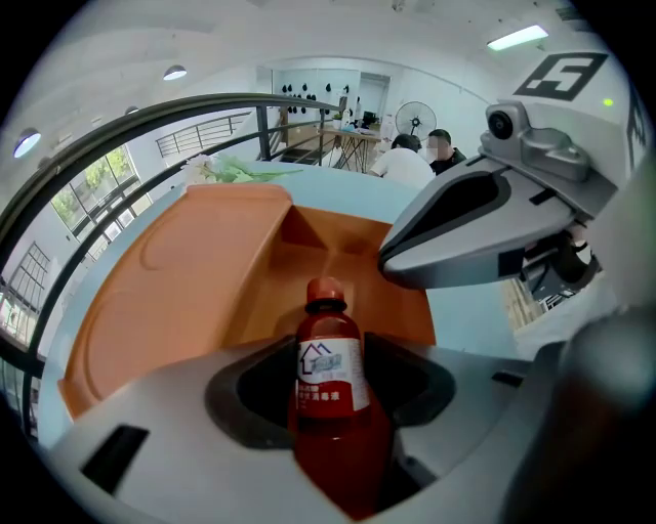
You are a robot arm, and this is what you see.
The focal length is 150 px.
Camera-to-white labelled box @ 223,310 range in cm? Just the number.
Not visible.
The spot at pixel 212,223 and the small red bottle: which of them is farther from the lens?
spot at pixel 212,223
Tell me the distance from the viewpoint to the spot at pixel 282,329. Report lengths in cm. Just the number.
13
Q: distance between the orange box @ 353,256 and the spot at pixel 261,211 in cm? Just the number.
11
I need to know which of the spot at pixel 341,185 and the spot at pixel 274,203 is farther from the camera.
spot at pixel 341,185
